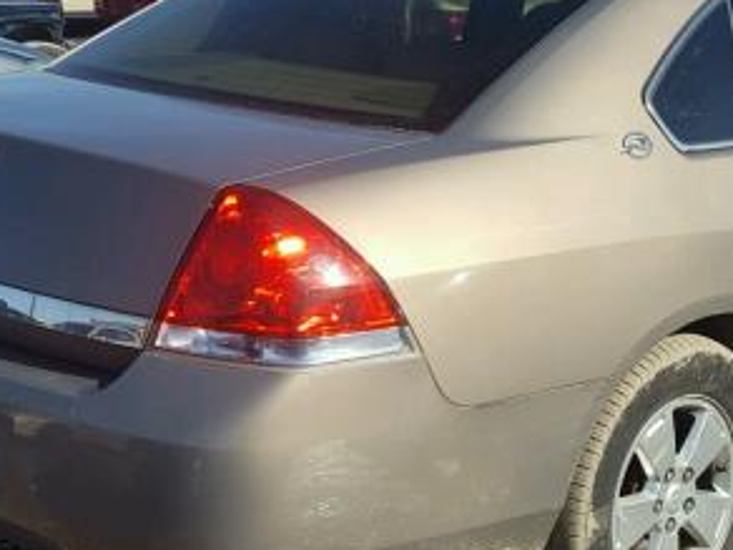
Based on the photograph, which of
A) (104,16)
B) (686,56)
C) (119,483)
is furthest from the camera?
(104,16)

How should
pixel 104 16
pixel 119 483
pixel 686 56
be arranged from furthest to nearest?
pixel 104 16 → pixel 686 56 → pixel 119 483

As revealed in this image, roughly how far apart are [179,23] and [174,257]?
1339 millimetres

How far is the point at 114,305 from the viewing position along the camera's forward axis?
2.81m

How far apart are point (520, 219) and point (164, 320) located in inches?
27.6

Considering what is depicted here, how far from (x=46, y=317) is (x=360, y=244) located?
1.99ft

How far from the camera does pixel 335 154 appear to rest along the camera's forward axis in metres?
2.94

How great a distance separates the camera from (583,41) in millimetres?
3261

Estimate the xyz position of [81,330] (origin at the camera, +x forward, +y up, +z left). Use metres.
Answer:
(2.85, -0.10, 0.51)

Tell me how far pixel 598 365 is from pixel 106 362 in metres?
0.95

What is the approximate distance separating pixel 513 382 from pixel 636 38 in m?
0.87

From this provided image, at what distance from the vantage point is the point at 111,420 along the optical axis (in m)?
2.75

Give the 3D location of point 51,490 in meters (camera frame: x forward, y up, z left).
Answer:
(2.86, -0.39, 0.57)

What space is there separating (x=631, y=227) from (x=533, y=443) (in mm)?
497

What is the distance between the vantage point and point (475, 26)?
11.3 feet

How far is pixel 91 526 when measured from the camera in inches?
111

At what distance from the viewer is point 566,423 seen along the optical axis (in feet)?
9.86

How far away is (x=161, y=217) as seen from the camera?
2.81 m

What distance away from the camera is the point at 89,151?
2999 millimetres

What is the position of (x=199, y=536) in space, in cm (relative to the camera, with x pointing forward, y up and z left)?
(272, -46, 29)

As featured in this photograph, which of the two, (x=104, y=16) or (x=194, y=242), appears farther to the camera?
(x=104, y=16)

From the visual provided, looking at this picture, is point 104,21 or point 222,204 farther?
point 104,21

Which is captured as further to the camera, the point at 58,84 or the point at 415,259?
the point at 58,84
